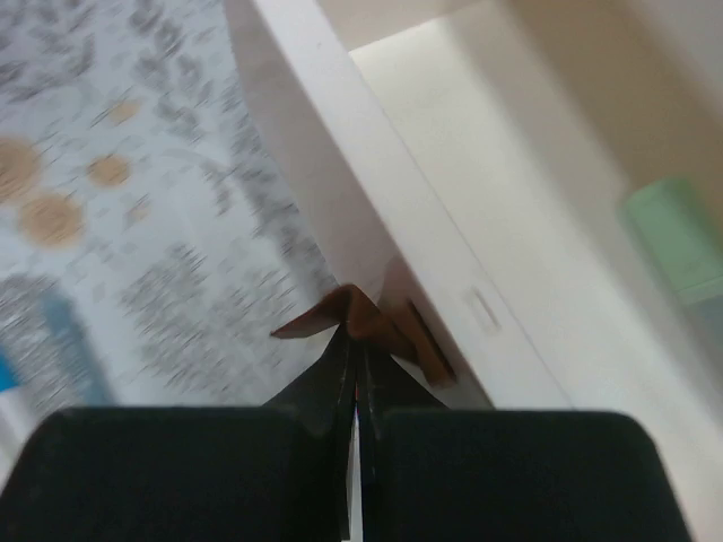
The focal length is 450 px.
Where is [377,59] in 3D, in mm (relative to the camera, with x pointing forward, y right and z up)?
(213, 8, 105)

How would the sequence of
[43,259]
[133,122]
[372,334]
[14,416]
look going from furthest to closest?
[133,122] > [43,259] > [14,416] > [372,334]

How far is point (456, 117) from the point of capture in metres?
0.211

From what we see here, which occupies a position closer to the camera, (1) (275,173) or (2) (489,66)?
(2) (489,66)

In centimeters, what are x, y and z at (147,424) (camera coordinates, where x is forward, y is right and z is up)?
(3.4, -1.6, -1.1)

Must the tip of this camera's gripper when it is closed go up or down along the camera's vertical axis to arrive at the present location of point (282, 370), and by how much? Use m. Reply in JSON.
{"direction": "down", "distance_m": 0.029}

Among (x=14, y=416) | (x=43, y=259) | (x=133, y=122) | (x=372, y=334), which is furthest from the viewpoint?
(x=133, y=122)

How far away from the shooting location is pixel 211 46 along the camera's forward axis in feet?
0.889

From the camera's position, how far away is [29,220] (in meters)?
0.227

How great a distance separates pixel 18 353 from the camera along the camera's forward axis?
21.0 centimetres

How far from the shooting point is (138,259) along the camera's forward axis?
23.0 cm

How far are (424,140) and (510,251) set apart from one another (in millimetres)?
65

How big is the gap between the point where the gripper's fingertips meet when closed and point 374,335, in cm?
3.0

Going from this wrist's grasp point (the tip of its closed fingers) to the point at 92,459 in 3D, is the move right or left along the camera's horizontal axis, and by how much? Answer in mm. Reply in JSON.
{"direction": "left", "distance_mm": 18}

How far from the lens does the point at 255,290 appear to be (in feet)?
0.767

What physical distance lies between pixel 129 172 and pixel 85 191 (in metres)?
0.024

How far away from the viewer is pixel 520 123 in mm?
213

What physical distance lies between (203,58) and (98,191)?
0.338 ft

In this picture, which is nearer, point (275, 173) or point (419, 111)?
point (419, 111)

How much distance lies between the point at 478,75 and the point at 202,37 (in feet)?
0.566

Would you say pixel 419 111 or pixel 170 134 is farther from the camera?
pixel 170 134

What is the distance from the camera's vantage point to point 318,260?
0.244 meters

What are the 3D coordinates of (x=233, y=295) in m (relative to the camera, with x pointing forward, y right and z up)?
(0.232, -0.067, -0.010)

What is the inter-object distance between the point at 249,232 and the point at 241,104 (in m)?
0.082

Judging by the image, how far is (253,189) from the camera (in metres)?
0.249

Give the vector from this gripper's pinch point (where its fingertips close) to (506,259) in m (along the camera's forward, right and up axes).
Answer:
(0.052, 0.067, 0.027)
